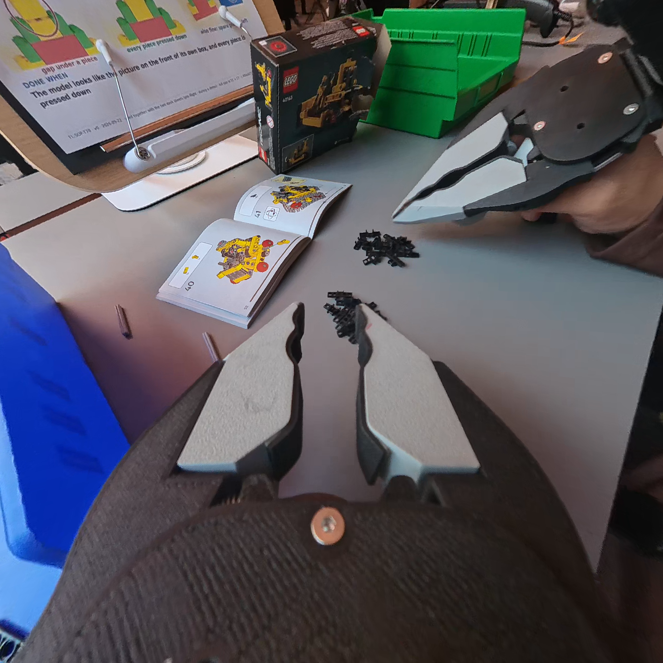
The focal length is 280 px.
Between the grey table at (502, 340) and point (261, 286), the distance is 8 inches.
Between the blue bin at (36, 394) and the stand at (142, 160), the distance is 10 inches.
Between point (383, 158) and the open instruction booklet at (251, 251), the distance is 10 inches.
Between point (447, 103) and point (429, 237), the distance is 9 inches.
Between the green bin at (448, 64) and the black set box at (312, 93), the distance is 7 inches.
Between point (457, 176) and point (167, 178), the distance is 15 inches.
